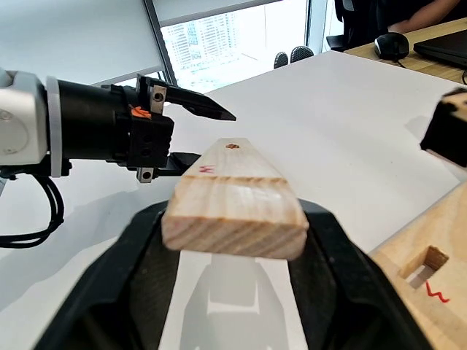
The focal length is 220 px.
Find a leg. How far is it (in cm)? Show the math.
Position in the image: (233, 190)
Edges: (173, 191), (298, 202)
Apparent size = √((298 − 173)² + (202 − 191)²) = 125 px
Actual size ≈ 4.1 cm
Distance = focal length × actual size / apparent size = 220 × 4.1 / 125 = 7.2 cm
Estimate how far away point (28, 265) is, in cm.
22.8
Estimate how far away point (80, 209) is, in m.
0.277
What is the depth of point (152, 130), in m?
0.151
